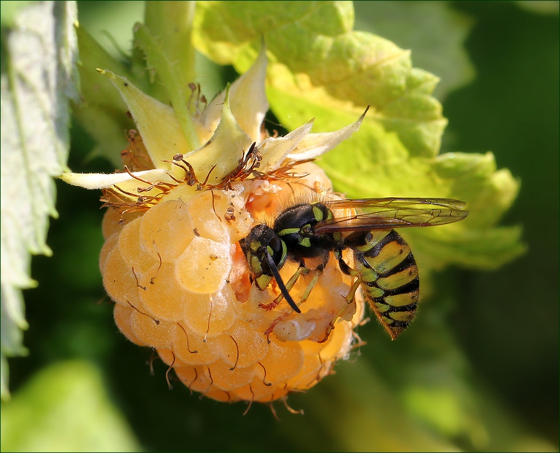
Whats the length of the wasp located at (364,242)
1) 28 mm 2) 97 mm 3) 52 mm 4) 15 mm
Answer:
4) 15 mm
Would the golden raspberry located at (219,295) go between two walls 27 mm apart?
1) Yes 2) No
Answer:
1) Yes
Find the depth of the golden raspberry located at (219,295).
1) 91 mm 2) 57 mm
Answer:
2) 57 mm
